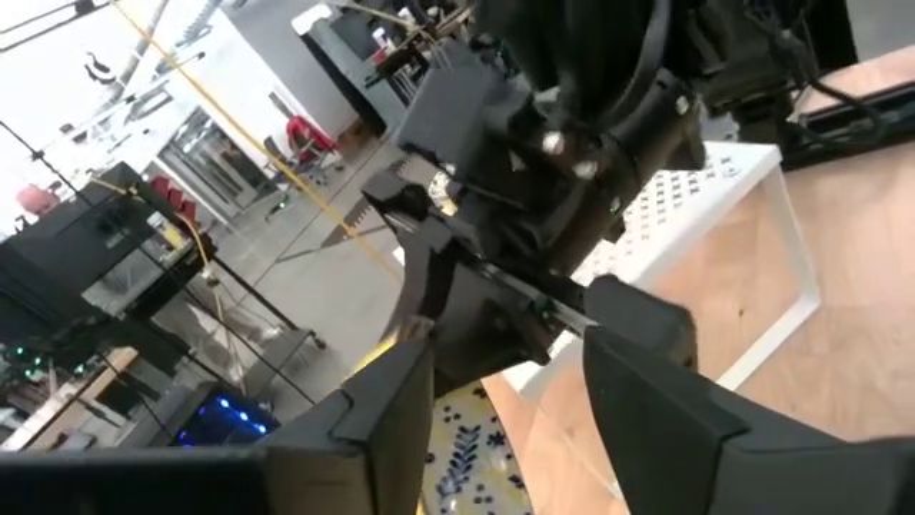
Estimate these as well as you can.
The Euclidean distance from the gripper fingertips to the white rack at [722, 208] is 24.9 cm.
